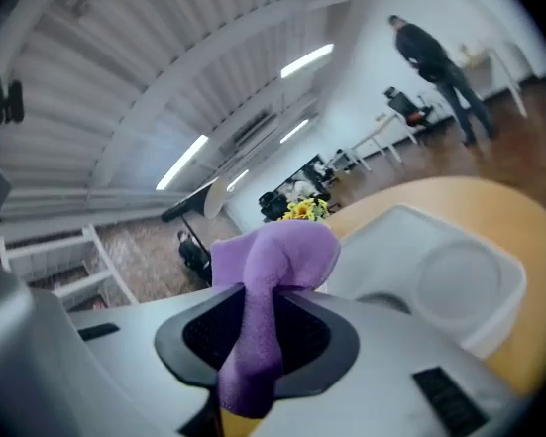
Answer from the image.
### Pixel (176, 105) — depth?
About 5.3 feet.

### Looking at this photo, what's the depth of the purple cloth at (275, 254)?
Its depth is about 0.3 feet.

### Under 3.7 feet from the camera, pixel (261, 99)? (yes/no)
no

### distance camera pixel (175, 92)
3.9 feet from the camera.

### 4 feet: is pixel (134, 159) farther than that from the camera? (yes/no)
yes

